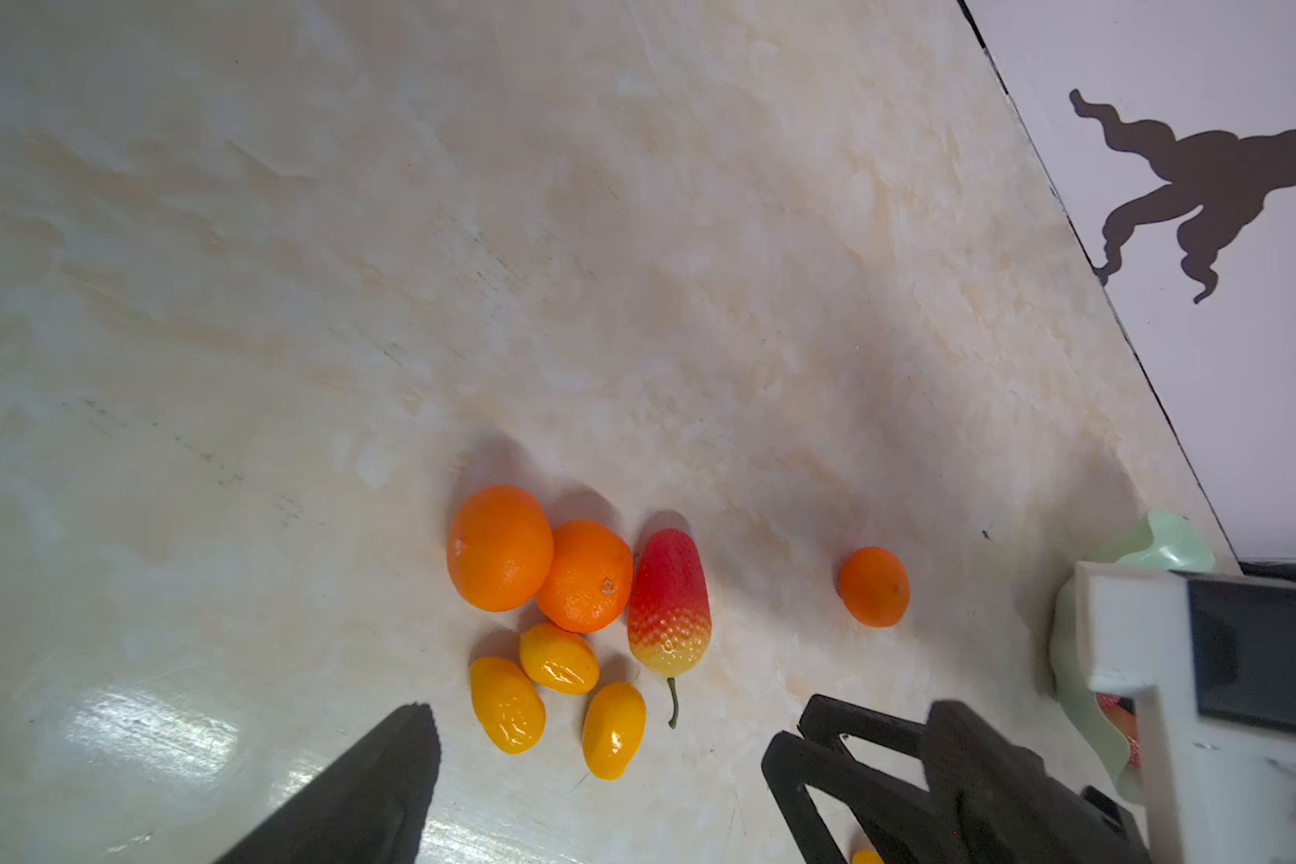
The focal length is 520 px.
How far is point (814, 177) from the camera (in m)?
0.317
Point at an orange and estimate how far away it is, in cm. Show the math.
Location: (500, 545)
Opposite edges: (449, 536), (551, 561)
Span in pixels = √((551 - 449)² + (561 - 536)²) = 105 px
Physical span ≈ 3.7 cm
Depth = focal length · physical span / span in pixels = 520 · 3.7 / 105 = 18.3 cm
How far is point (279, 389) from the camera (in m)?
0.184
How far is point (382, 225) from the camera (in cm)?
20.1
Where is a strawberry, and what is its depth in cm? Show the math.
Location: (670, 625)
Opposite edges: (628, 628), (711, 628)
Span in pixels = 711 - 628 = 83 px
Physical span ≈ 3.8 cm
Depth = focal length · physical span / span in pixels = 520 · 3.8 / 83 = 23.8 cm
